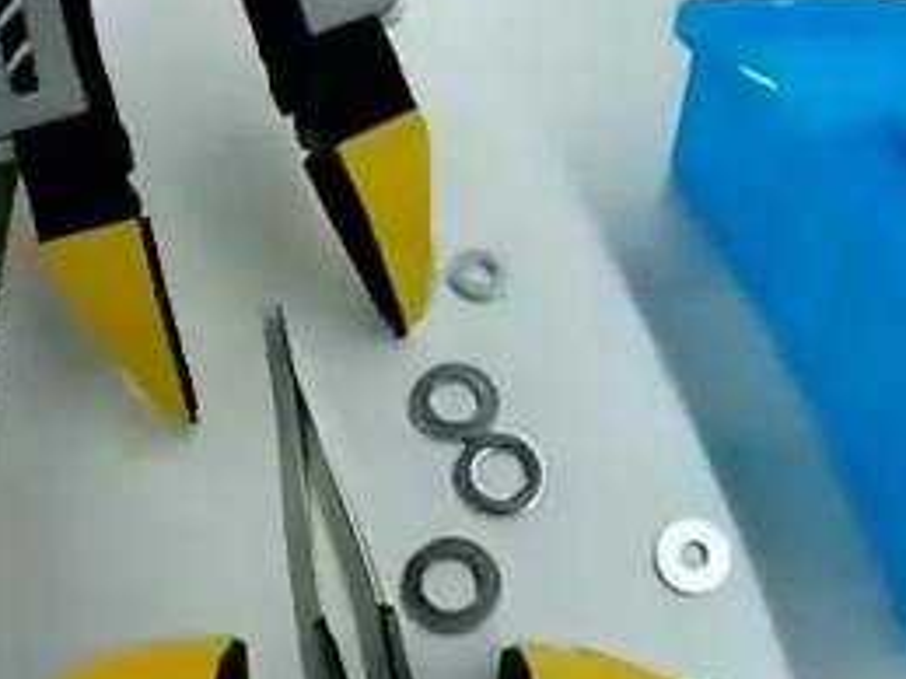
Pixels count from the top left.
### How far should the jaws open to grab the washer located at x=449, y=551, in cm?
approximately 1.9 cm

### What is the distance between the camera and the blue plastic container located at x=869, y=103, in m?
approximately 0.196 m

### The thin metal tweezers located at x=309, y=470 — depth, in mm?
approximately 155 mm

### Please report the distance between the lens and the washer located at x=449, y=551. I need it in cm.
approximately 14.0 cm

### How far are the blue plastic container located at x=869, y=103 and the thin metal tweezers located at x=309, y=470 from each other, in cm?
approximately 20.5 cm

